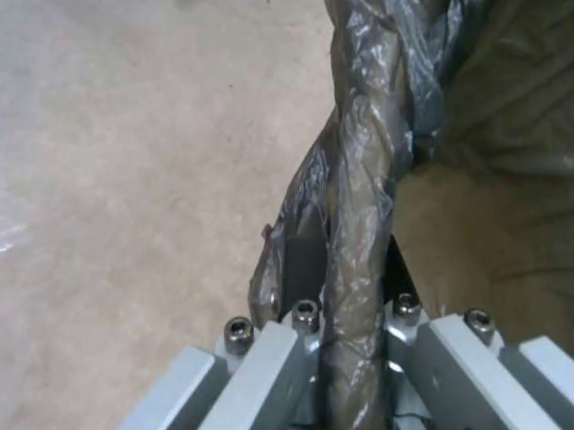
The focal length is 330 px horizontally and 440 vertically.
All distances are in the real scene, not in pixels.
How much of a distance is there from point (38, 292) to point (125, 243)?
8.3 centimetres

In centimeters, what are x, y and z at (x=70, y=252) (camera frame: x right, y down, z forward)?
(-21.8, 2.9, 33.4)

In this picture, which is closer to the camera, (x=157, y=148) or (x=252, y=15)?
(x=157, y=148)

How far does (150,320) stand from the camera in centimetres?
33.6

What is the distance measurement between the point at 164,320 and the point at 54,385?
10.0 centimetres

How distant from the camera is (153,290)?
0.35 m

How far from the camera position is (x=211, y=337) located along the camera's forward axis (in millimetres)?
350

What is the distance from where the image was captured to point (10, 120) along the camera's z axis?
0.36 metres

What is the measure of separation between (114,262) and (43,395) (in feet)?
0.35

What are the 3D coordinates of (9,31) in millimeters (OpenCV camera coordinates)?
(-329, -163, 398)

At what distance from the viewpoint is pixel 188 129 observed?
439 millimetres

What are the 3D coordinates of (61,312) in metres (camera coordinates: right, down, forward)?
(-0.214, 0.070, 0.311)

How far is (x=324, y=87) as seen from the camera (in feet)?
1.86

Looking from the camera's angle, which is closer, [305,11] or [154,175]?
[154,175]

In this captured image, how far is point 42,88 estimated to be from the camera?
387mm

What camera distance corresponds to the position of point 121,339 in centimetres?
32.1

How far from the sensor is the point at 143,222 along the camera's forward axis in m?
0.37

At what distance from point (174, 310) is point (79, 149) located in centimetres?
17.9

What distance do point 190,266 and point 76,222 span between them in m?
0.12

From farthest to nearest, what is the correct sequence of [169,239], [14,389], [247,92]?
[247,92] > [169,239] > [14,389]

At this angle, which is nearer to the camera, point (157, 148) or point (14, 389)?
point (14, 389)

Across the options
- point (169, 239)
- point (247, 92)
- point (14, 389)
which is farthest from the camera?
point (247, 92)

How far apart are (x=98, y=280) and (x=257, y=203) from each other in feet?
0.63
